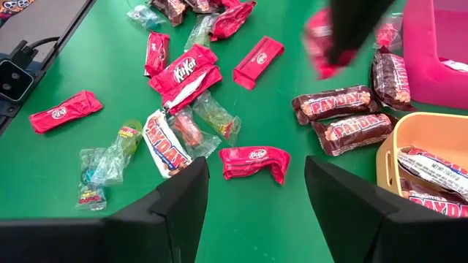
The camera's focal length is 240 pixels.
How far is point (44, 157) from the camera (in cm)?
29.9
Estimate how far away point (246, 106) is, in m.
0.305
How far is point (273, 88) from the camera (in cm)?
31.3
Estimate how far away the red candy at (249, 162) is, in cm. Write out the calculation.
Actual size ~ 7.2 cm
Edges: (221, 160), (288, 166)
Size in pixels = sqrt((288 - 221)**2 + (166 - 160)**2) = 67 px
Distance = focal length * actual size / size in pixels = 240 * 7.2 / 67 = 25.8 cm
